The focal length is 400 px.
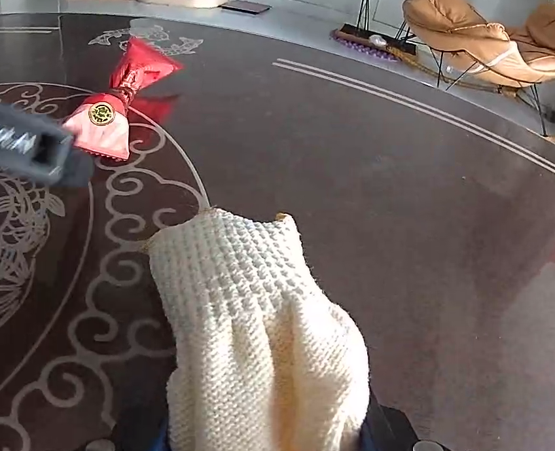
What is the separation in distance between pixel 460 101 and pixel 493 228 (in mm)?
204

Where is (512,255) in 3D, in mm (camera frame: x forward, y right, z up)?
(211, 141, -14)

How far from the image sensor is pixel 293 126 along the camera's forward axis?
26.4 cm

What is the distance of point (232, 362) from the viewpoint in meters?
0.095

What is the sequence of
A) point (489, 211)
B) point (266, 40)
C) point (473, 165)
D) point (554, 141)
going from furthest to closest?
point (554, 141)
point (266, 40)
point (473, 165)
point (489, 211)

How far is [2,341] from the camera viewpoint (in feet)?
0.409

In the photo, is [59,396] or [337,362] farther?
[59,396]

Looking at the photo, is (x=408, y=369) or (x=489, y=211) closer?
(x=408, y=369)

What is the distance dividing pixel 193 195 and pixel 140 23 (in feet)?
1.026

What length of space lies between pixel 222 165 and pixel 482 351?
164 millimetres

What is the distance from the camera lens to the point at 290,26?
215.6 cm

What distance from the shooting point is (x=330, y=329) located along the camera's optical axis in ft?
0.331

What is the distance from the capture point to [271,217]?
0.196 m

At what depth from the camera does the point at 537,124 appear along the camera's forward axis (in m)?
1.828

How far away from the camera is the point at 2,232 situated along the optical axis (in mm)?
162

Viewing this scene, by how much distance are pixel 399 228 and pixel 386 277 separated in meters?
0.037

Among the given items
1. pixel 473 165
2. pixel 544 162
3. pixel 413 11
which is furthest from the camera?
pixel 413 11

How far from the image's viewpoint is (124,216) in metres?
0.182

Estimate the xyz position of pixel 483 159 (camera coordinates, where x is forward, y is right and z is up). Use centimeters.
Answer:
(28.8, 16.3, 5.6)

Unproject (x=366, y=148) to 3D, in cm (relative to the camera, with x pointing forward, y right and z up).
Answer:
(26.0, 5.9, 5.2)

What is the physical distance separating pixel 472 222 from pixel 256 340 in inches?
7.09

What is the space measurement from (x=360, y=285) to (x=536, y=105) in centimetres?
249.5
